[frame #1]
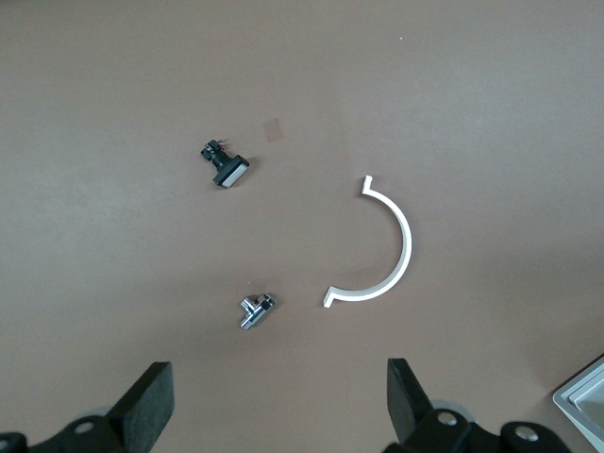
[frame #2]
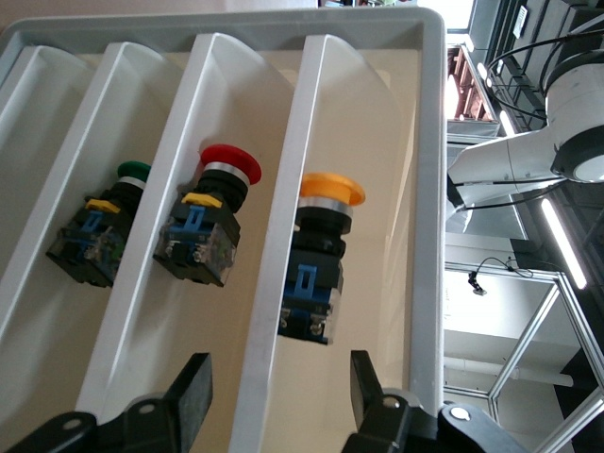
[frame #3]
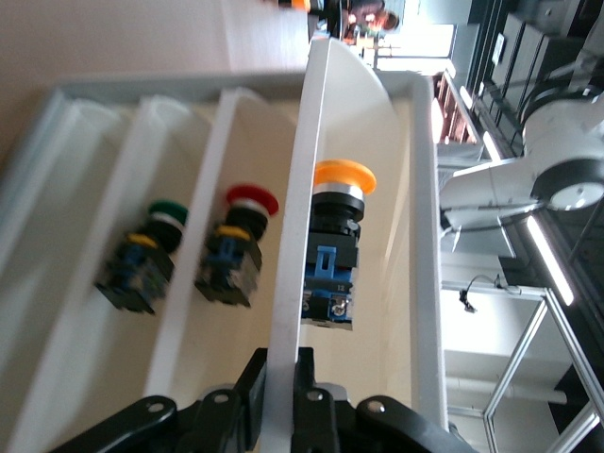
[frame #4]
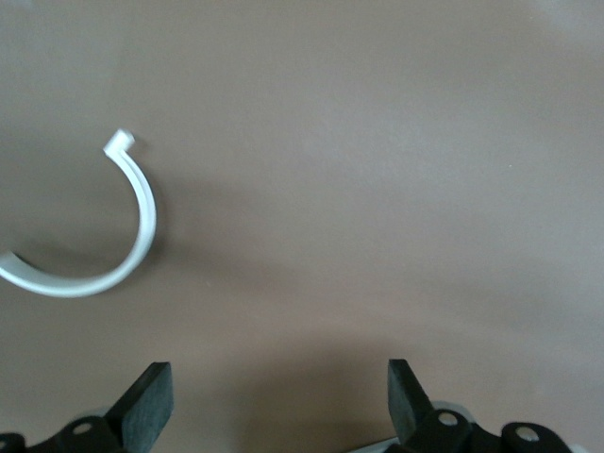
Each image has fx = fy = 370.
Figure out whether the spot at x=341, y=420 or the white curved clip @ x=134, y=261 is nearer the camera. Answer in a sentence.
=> Of the white curved clip @ x=134, y=261 and the spot at x=341, y=420, nearest the camera position is the white curved clip @ x=134, y=261.
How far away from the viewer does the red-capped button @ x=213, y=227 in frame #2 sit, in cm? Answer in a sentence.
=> The red-capped button @ x=213, y=227 in frame #2 lies at roughly 19.1 cm from the camera.
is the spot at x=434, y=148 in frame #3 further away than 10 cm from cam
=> Yes
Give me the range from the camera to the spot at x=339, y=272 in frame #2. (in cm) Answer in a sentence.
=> The spot at x=339, y=272 in frame #2 is at a depth of 16.1 cm.
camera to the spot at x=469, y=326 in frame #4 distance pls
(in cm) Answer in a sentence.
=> The z-distance from the camera to the spot at x=469, y=326 in frame #4 is 44.7 cm.
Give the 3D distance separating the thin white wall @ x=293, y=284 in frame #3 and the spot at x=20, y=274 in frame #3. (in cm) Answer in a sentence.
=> The Euclidean distance from the thin white wall @ x=293, y=284 in frame #3 to the spot at x=20, y=274 in frame #3 measures 21.2 cm.
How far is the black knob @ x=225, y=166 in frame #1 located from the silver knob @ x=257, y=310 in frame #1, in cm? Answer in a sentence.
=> The distance from the black knob @ x=225, y=166 in frame #1 to the silver knob @ x=257, y=310 in frame #1 is 20.8 cm.
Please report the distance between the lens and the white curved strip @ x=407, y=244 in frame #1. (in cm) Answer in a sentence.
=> Relative to the camera, the white curved strip @ x=407, y=244 in frame #1 sits at a depth of 50.9 cm.
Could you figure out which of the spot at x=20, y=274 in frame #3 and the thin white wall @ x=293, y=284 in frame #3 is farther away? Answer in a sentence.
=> Seen from the camera, of the spot at x=20, y=274 in frame #3 and the thin white wall @ x=293, y=284 in frame #3 the further one is the spot at x=20, y=274 in frame #3.
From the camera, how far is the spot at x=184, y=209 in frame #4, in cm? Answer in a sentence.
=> Looking through the camera, the spot at x=184, y=209 in frame #4 is about 37.5 cm away.
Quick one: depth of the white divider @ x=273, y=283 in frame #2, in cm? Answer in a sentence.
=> Looking through the camera, the white divider @ x=273, y=283 in frame #2 is about 15.4 cm away.
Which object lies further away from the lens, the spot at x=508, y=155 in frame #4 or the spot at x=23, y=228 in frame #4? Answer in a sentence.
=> Out of the spot at x=508, y=155 in frame #4 and the spot at x=23, y=228 in frame #4, the one further from the camera is the spot at x=508, y=155 in frame #4.
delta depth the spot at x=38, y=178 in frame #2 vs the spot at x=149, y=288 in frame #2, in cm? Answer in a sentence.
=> The spot at x=38, y=178 in frame #2 is farther from the camera than the spot at x=149, y=288 in frame #2 by 6.2 cm.
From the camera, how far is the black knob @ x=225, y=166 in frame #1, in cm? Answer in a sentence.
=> The z-distance from the camera to the black knob @ x=225, y=166 in frame #1 is 50.2 cm.
